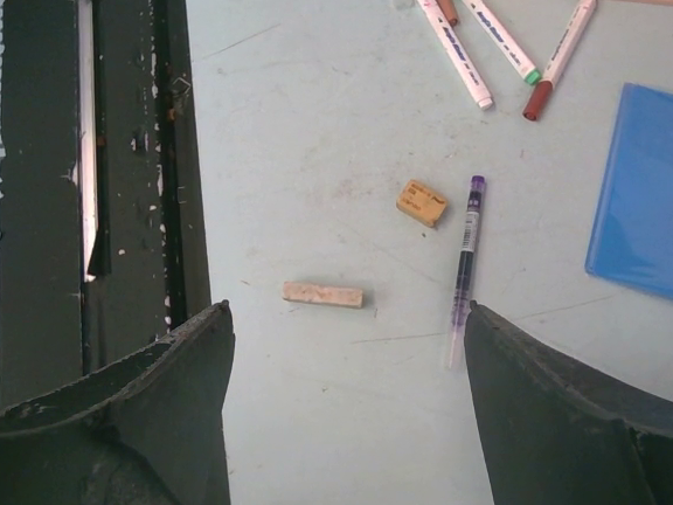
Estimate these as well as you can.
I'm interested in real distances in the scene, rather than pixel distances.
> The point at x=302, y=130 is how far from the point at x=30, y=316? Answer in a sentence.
The point at x=30, y=316 and the point at x=302, y=130 are 9.2 inches apart.
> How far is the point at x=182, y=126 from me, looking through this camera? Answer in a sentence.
The z-distance from the camera to the point at x=182, y=126 is 15.4 inches.
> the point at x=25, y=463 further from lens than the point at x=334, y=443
no
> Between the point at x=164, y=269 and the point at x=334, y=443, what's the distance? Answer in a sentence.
The estimated distance from the point at x=334, y=443 to the point at x=164, y=269 is 6.7 inches.
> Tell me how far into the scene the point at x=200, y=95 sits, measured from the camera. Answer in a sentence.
The point at x=200, y=95 appears at a camera distance of 15.6 inches.
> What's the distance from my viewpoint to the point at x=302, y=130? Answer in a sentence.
From the lens, the point at x=302, y=130 is about 15.2 inches away.
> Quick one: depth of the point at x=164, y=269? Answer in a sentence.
The point at x=164, y=269 has a depth from the camera of 14.3 inches.
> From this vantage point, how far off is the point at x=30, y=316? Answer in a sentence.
The z-distance from the camera to the point at x=30, y=316 is 14.0 inches.
